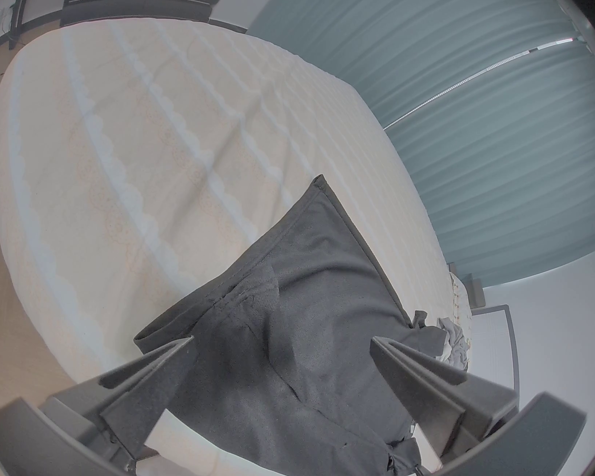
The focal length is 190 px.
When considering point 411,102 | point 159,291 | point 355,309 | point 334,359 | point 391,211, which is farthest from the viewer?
point 411,102

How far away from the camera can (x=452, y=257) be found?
1.46 meters

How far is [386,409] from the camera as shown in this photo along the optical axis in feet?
0.79

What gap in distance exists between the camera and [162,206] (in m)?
0.12

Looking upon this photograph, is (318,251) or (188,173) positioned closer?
(188,173)

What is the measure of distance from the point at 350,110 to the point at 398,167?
0.41 metres

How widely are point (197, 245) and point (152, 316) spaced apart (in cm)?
6.4

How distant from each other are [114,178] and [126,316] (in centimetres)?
10.4

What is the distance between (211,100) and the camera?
0.629 feet

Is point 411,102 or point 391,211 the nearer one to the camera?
point 391,211

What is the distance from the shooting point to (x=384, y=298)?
1.027ft

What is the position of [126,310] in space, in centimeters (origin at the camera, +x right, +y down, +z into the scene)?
(-11.2, 4.6, 8.9)

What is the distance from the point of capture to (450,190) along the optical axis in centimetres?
124.5

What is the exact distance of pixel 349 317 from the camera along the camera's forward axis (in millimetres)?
232

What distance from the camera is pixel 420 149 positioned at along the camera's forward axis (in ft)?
4.03

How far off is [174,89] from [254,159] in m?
0.13

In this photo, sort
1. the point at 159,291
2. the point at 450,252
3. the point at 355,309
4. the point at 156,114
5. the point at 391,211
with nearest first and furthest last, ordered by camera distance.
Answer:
the point at 159,291 < the point at 156,114 < the point at 355,309 < the point at 391,211 < the point at 450,252

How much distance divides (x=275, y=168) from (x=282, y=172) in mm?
10

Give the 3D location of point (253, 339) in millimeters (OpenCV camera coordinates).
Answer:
(-35, 82, 137)

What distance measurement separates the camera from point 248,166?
200 millimetres

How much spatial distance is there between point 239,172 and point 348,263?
182 mm

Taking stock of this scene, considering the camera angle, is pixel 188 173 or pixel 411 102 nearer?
pixel 188 173

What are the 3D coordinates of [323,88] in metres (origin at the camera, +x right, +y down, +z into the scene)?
(0.095, -0.494, 0.530)
